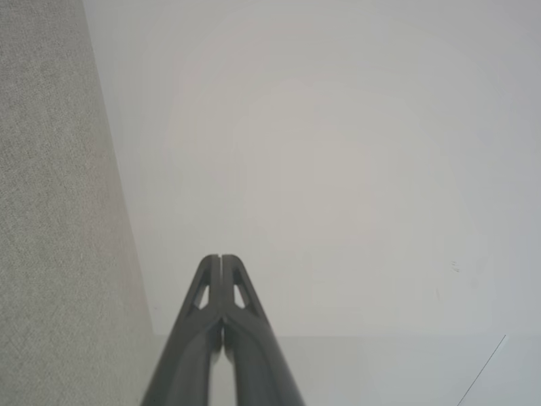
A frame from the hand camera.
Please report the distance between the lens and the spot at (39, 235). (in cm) 20.4
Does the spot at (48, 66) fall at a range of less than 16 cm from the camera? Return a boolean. false
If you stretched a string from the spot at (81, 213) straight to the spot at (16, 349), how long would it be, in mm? 119
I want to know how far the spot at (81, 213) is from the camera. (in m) 0.265
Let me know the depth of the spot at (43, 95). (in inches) 8.4
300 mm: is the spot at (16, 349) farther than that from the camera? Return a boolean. false
